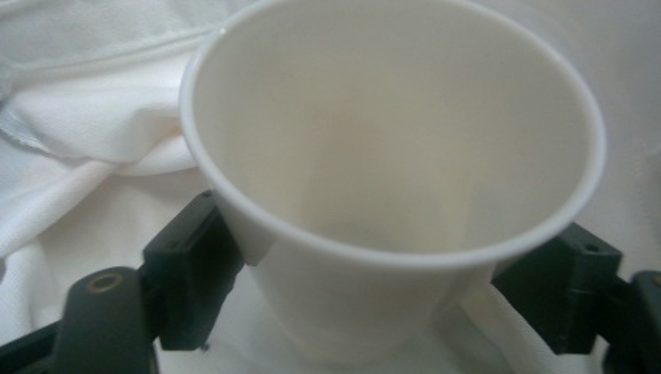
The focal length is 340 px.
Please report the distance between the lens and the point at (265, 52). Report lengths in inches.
Roughly 3.0 inches
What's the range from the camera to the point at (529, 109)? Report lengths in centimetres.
Roughly 7.2 centimetres
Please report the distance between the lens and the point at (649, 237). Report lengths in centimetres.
Roughly 14.8 centimetres
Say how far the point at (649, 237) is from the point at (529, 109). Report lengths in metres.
Roughly 0.129 metres
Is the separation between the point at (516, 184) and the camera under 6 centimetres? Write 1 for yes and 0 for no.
0
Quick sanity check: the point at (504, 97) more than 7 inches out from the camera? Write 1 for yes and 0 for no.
0
